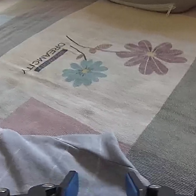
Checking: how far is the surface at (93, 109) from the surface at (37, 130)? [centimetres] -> 7.4
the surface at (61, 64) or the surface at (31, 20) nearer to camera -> surface at (61, 64)
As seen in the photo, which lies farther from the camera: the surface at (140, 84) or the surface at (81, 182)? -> surface at (140, 84)
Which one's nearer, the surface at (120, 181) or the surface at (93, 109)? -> surface at (120, 181)
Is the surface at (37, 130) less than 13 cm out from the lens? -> no
